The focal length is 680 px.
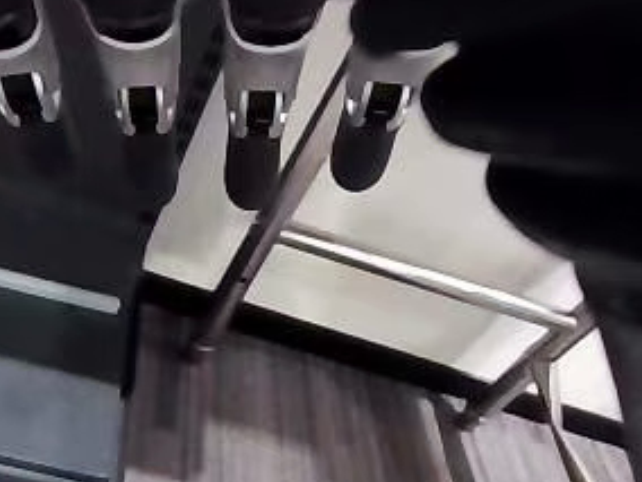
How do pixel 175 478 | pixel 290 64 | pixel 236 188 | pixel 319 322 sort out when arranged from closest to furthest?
pixel 290 64 < pixel 236 188 < pixel 175 478 < pixel 319 322

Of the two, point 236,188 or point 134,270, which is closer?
point 236,188

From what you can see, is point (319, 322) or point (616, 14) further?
point (319, 322)

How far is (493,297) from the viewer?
0.909 m

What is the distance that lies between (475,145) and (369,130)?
74mm

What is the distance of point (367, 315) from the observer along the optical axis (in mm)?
1009

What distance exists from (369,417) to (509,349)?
262 millimetres

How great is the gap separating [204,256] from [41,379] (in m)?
0.365

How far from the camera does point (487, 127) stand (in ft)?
0.257

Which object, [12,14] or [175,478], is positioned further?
[175,478]

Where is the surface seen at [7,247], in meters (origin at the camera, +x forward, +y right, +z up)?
(0.656, -0.311, -0.004)

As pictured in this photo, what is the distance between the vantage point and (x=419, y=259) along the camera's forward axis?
93.8 cm

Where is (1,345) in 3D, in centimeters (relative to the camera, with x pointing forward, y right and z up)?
(56.5, -27.9, -8.8)

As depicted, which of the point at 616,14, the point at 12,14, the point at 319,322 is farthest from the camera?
the point at 319,322

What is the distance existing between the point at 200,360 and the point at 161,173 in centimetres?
72.9

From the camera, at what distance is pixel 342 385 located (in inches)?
37.99

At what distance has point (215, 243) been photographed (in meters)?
0.886

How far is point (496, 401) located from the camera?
101.7cm

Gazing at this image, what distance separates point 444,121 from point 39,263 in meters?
0.650

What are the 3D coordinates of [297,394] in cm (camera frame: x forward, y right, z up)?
(90.5, -3.0, -20.5)

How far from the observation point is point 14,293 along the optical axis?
61.7 centimetres

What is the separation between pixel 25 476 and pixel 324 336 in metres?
0.567

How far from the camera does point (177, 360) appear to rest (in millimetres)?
844
